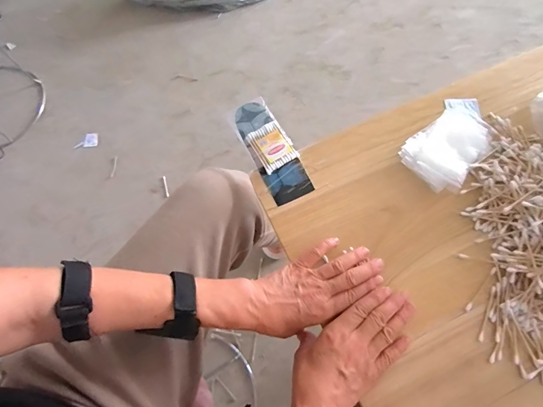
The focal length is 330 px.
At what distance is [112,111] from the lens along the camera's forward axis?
3.634 feet

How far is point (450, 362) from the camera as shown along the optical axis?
0.394 metres

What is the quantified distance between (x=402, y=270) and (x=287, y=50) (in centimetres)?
101.1

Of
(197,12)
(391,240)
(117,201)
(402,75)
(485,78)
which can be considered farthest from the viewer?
(197,12)

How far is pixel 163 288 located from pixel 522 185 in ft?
1.523

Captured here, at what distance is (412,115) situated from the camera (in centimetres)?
51.6

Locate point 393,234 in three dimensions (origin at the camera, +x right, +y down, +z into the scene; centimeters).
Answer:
(16.5, 4.2, 45.1)

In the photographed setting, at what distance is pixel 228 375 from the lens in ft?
2.823

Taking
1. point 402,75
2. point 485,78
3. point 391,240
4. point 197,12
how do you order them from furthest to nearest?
point 197,12 → point 402,75 → point 485,78 → point 391,240

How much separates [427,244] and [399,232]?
39 mm

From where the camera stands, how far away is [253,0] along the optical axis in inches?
50.57

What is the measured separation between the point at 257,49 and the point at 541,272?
1117 millimetres

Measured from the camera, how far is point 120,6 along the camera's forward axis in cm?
127.8

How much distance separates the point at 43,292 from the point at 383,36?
1319mm

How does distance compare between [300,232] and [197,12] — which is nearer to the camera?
[300,232]

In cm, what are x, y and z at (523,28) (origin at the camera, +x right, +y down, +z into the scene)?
(90.8, -63.1, 119.7)

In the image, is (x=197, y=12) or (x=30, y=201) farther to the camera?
(x=197, y=12)

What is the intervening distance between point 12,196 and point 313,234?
1057 mm

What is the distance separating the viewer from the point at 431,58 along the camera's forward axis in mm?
1183

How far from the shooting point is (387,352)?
387 mm

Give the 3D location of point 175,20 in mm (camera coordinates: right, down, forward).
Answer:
(-366, -700, 1273)

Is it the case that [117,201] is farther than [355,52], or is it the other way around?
[355,52]

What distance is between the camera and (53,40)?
4.182 feet
